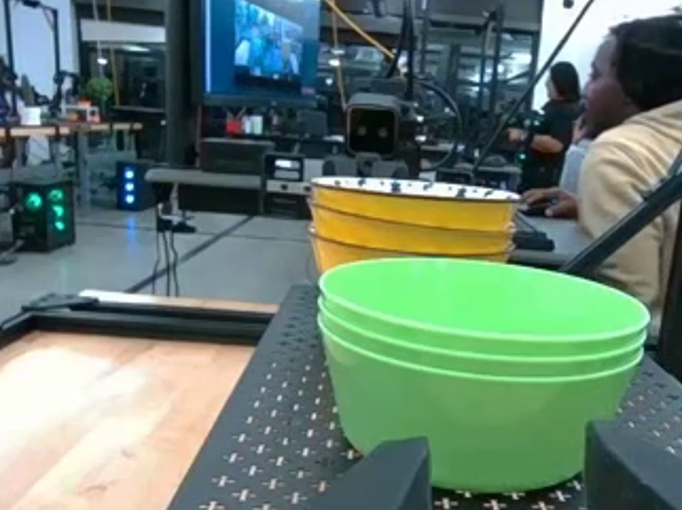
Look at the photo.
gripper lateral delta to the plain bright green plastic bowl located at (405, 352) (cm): 2.1 left
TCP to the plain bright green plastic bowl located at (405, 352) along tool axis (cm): 10.1
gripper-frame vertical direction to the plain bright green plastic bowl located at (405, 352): down
